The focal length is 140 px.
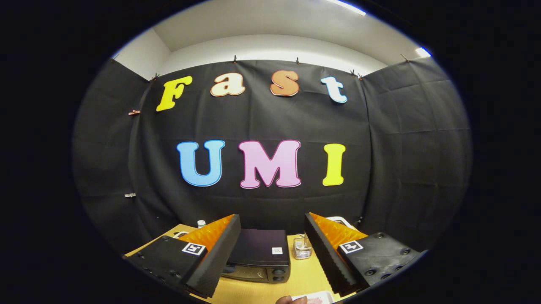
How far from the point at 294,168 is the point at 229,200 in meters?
0.441

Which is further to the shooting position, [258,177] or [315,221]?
[258,177]

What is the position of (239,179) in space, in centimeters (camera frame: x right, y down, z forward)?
(-19.8, 14.5, 76.6)

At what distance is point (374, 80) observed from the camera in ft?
2.628

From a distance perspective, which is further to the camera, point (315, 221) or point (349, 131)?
point (349, 131)

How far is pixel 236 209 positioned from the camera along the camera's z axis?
2.483 feet

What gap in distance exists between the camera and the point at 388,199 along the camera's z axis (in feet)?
2.356

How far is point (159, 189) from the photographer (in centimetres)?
68.3

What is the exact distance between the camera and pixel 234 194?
0.760 m

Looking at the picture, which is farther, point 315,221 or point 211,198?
point 211,198

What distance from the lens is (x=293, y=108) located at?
2.668 ft

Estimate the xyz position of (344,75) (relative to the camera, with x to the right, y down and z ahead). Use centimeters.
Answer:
(62.1, -82.7, 89.4)

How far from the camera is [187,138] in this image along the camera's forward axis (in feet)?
2.416

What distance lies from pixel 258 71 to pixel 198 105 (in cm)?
48.6

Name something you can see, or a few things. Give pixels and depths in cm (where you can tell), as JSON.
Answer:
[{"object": "wooden table", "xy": [302, 278]}, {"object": "white bottle cap", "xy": [201, 223]}, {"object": "small clear glass container", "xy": [302, 248]}, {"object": "black toaster oven", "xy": [259, 255], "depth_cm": 30.5}]

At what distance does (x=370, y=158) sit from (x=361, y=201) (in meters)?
0.386

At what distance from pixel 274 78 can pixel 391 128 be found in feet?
3.129

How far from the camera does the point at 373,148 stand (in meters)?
0.861
